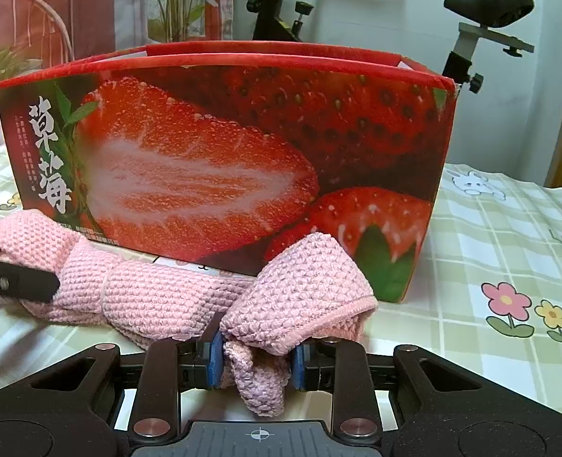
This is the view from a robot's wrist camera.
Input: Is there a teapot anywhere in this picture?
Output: No, there isn't.
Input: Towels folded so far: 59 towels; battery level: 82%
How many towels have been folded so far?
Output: 59 towels
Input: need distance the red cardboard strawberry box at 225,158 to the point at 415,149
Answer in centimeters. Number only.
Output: 9.3
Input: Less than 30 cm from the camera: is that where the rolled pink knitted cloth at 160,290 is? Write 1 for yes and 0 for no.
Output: 1
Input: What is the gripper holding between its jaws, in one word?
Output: Cloth
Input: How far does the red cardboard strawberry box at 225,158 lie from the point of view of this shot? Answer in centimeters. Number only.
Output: 17.6
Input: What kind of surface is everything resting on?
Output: A table with a checked, flowery cover
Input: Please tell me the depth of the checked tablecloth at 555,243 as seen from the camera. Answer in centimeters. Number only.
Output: 26.5
